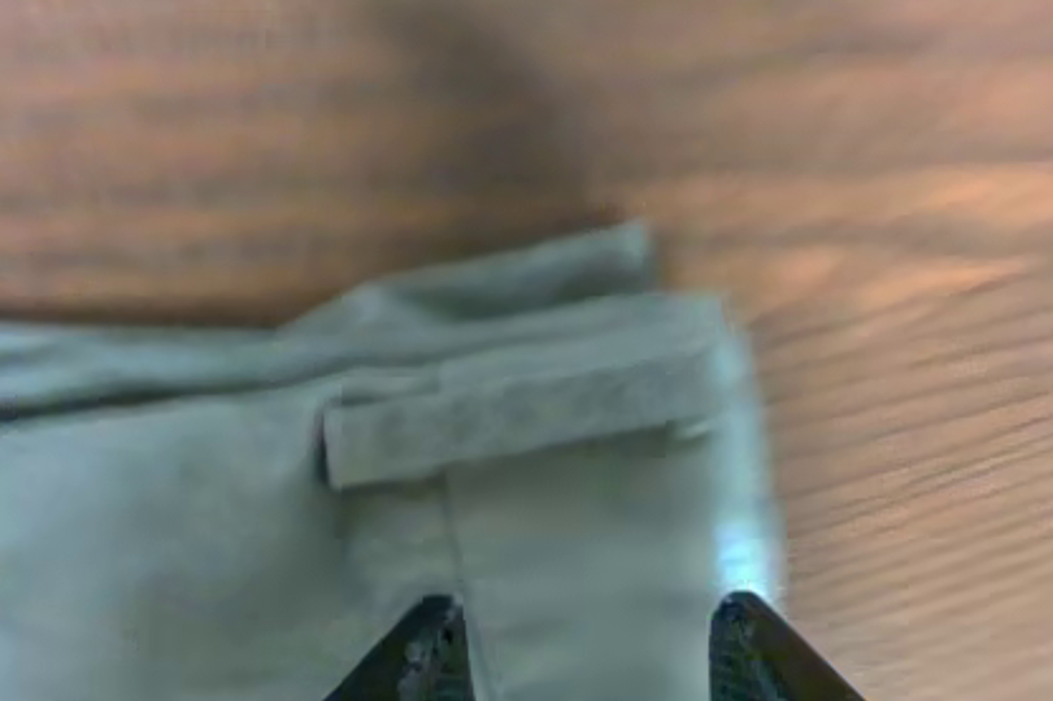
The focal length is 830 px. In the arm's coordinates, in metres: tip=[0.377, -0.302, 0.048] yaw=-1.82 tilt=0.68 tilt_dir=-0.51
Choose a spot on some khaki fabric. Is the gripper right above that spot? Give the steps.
Khaki fabric: pixel (120, 522)
Going straight down, the gripper lands at: (532, 602)
Gap right in the image ≈ -0.067 m
Gap up in the image ≈ 0.013 m
Image right, in the arm's axes = (cos(yaw), sin(yaw)) = (cos(-1.82), sin(-1.82)) = (-0.247, -0.969)
Image up, in the arm's axes = (-sin(yaw), cos(yaw)) = (0.969, -0.247)
Move = gap right × image right + gap up × image up = -0.067 × (-0.247, -0.969) + 0.013 × (0.969, -0.247) = (0.029, 0.062) m
Goal = tip + move = (0.377, -0.302) + (0.029, 0.062) = (0.406, -0.240) m
Length of the move = √(0.029² + 0.062²) = 0.068 m
Lined up (within 0.02 m)? 0.068 ≥ 0.02, so no
